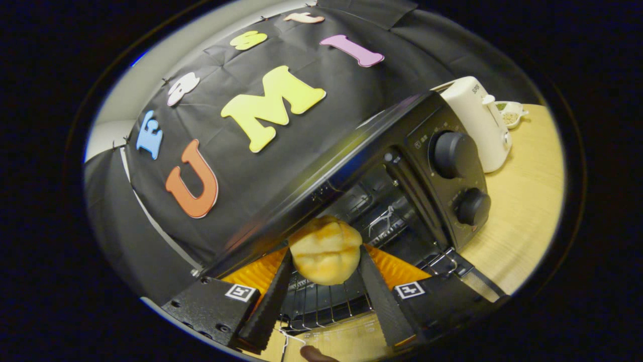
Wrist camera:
Report the depth value at the spot at [241, 188].
Answer:
50.9 cm
Quick check: how far is the spot at [308, 108] from the spot at [222, 247]?
Answer:
68.9 cm
In three-dimensional space, how far apart are the spot at [260, 240] and the spot at [332, 143]?
Answer:
43.2 cm
Which of the spot at [436, 184] or the spot at [308, 108] is the shorter distance from the camera?
Answer:
the spot at [436, 184]
Is the distance from the camera to the spot at [260, 240] greater than the distance to the spot at [222, 247]? Reply YES or NO.
Answer:
NO
How long would a straight line from the spot at [307, 94] to the spot at [241, 188] be?
Answer:
43.2 cm
